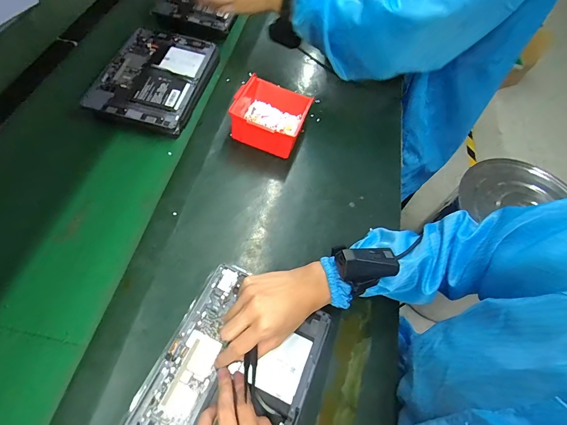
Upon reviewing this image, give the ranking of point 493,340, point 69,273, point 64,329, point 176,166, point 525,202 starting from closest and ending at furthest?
1. point 493,340
2. point 64,329
3. point 69,273
4. point 176,166
5. point 525,202

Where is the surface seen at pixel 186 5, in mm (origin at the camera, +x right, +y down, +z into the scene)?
(-227, -484, 731)

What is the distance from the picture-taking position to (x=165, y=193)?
1.638 feet

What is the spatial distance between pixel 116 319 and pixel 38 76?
50.7cm

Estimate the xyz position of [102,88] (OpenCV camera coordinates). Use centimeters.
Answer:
(-32.8, -22.6, 56.9)

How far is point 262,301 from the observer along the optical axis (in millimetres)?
336

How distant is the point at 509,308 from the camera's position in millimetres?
268

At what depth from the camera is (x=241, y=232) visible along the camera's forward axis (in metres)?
0.472

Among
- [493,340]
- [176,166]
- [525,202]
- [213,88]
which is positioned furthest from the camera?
[525,202]

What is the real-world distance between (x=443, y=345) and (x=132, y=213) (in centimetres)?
44.9

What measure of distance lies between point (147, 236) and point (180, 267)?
0.225ft

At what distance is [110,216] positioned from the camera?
0.478m

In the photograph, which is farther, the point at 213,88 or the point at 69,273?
the point at 213,88

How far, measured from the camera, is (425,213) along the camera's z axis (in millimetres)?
1422

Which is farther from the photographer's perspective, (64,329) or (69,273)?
(69,273)

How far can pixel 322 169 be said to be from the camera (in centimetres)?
58.3

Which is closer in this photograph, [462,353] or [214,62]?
[462,353]

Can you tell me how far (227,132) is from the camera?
1.908ft

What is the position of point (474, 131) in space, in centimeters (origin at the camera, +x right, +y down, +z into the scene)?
(133.7, -57.0, 219.3)

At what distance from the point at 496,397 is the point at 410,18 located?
1.711ft

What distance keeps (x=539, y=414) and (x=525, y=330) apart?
0.196ft

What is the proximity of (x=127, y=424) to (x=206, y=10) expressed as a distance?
2.664ft

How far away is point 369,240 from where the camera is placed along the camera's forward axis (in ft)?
1.451
